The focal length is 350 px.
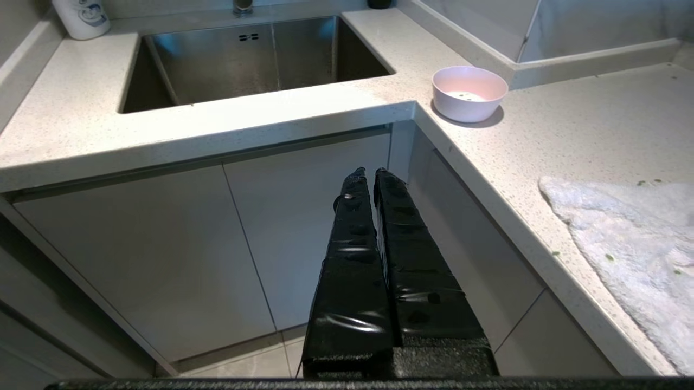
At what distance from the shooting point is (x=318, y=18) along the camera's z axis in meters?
0.914

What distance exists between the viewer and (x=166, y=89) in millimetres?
884

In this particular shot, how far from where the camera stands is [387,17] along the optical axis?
880 millimetres

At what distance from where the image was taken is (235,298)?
862 millimetres

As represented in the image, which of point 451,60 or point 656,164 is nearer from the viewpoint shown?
point 656,164

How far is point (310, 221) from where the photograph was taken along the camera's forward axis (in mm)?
747

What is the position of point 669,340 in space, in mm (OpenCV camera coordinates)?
(273, 120, 293)

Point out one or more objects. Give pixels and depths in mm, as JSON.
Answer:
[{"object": "cabinet fronts", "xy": [303, 216], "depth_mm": 731}]

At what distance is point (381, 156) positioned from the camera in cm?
67.9

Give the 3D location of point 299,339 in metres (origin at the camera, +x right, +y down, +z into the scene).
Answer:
(-0.156, 0.460, 1.134)

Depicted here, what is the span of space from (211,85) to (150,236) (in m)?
0.484

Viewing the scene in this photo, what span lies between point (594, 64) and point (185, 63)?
3.002 feet

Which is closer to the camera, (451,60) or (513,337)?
(513,337)

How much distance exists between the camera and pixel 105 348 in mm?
824

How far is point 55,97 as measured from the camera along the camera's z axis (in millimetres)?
593

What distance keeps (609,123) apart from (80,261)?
0.937 metres

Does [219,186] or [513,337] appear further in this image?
[219,186]

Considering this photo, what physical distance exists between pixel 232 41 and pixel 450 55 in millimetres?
547
